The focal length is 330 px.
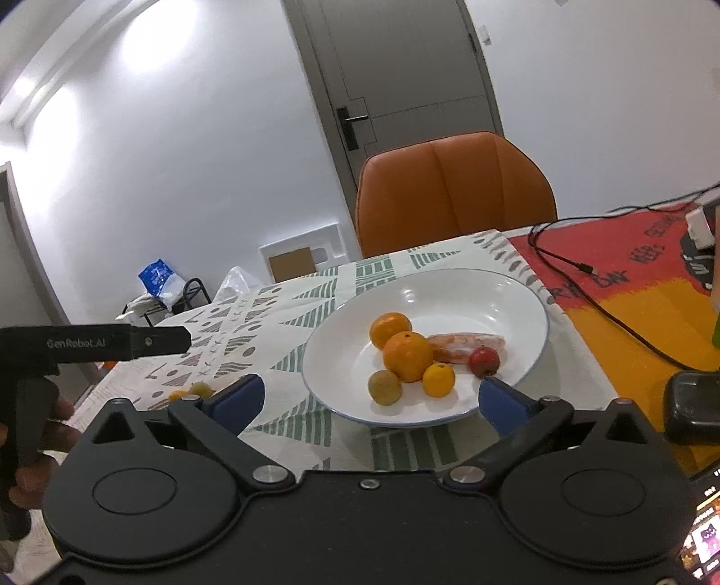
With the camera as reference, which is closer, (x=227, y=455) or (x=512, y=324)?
(x=227, y=455)

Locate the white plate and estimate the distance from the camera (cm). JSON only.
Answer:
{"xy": [495, 297], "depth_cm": 29.6}

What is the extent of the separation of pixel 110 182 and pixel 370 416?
2.318 metres

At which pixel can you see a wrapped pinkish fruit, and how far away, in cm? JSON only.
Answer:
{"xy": [464, 347], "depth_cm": 25.7}

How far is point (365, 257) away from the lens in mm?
712

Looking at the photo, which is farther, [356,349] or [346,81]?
[346,81]

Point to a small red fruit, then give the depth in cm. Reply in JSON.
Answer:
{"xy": [484, 361], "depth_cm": 23.4}

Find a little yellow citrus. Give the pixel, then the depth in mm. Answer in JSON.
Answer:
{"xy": [438, 379], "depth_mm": 234}

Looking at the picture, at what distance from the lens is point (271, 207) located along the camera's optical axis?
5.588 feet

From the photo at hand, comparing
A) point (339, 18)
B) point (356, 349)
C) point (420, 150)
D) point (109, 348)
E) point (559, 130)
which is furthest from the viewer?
point (339, 18)

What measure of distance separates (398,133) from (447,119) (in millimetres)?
259

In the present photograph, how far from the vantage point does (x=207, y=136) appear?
4.980ft

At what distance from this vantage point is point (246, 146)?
1.554 metres

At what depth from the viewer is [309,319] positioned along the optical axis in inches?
16.27

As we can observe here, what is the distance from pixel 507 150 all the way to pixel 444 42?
109.3cm

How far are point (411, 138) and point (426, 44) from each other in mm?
525

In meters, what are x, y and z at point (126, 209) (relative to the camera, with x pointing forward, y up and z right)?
(1.677, 0.559, -1.553)

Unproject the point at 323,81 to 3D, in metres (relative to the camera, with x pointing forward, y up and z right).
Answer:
(1.407, 1.070, -0.230)

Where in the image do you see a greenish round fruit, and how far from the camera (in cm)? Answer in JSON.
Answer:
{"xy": [384, 387], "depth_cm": 24.2}

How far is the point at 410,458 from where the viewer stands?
205 millimetres

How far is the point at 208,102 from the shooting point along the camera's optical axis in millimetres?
1430

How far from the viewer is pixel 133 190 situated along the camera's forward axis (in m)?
1.627
